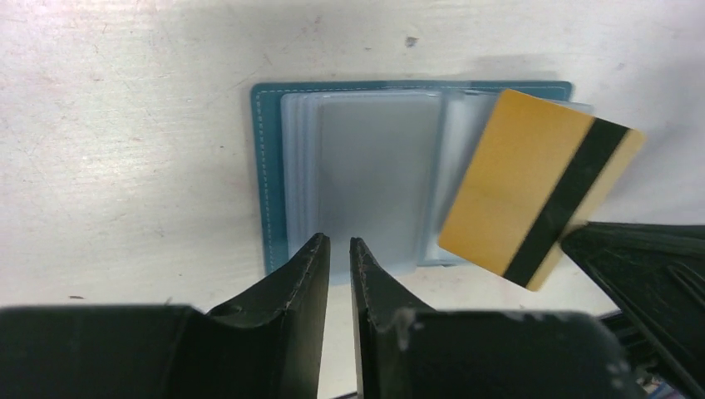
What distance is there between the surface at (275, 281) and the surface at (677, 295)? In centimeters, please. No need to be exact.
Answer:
15
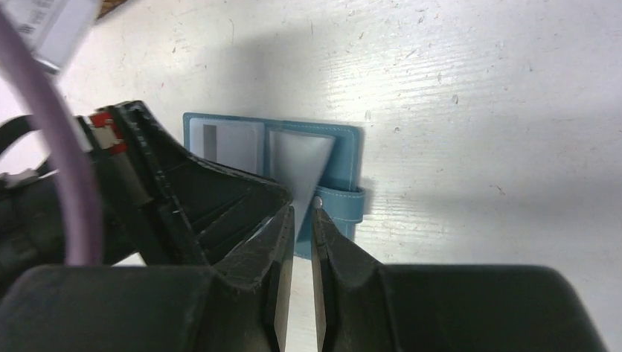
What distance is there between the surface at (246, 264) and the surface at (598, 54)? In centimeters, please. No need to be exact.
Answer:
19
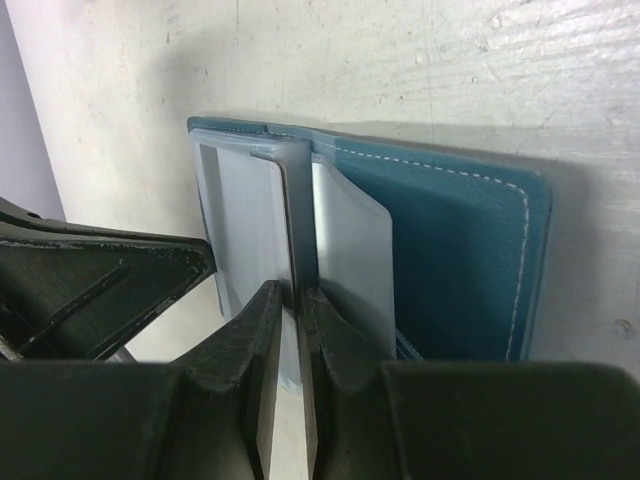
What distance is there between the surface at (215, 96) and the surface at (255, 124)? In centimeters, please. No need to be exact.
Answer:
3
